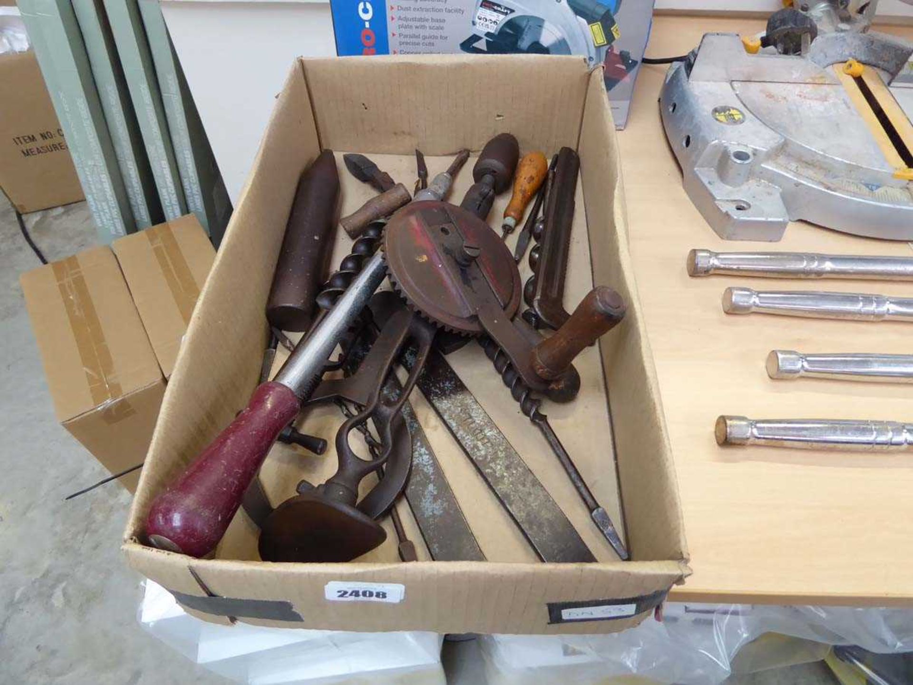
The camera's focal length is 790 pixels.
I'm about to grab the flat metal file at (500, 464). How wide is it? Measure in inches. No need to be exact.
1 inch.
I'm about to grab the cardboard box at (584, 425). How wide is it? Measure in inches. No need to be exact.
12 inches.
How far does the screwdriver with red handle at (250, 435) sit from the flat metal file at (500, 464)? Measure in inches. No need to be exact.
6 inches.
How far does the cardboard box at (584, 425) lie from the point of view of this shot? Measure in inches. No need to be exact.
21 inches.
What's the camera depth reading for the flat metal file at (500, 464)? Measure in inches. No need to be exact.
20 inches.
